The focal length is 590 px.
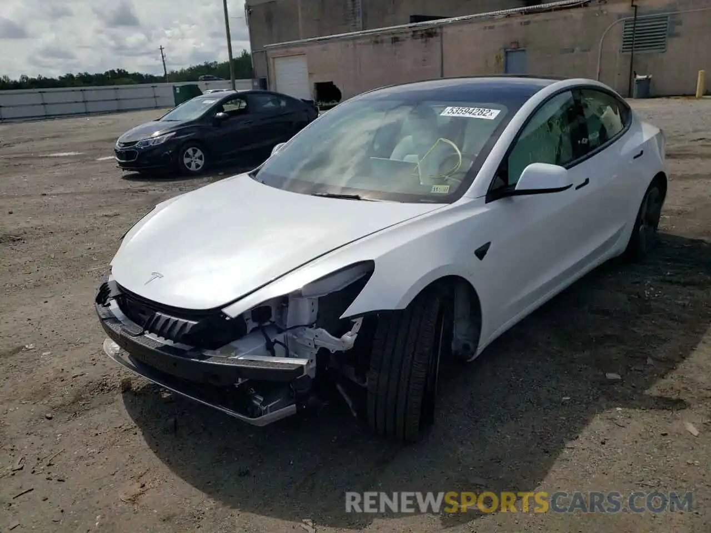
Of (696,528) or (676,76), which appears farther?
(676,76)

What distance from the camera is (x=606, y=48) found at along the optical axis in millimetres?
20812

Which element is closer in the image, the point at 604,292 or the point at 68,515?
the point at 68,515

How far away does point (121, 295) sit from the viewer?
296cm

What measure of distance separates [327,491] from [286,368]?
0.61 meters

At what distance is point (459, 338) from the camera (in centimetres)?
318

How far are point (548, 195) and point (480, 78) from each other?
45.2 inches

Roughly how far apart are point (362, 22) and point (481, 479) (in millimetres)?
35622

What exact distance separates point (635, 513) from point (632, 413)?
0.74 m

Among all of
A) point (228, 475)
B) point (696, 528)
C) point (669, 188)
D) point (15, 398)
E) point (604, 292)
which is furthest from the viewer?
point (669, 188)

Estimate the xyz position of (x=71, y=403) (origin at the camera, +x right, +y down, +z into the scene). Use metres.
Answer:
(-1.58, 0.77, 3.31)

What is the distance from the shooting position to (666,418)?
9.68 feet

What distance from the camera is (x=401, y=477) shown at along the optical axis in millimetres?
2609

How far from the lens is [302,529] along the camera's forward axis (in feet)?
7.69

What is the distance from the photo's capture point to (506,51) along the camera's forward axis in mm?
23000

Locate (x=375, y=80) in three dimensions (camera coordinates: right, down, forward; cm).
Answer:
(88, -835, 2661)

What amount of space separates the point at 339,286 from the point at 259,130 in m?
9.55

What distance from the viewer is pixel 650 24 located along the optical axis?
784 inches

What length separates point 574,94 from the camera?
403 centimetres

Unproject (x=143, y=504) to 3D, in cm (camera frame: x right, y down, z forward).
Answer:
(-90, 101, 252)

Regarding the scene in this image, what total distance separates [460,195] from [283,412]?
1406 millimetres

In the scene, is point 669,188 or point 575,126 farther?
point 669,188

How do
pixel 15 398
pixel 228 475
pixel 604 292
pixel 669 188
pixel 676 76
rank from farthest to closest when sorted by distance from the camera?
pixel 676 76 → pixel 669 188 → pixel 604 292 → pixel 15 398 → pixel 228 475
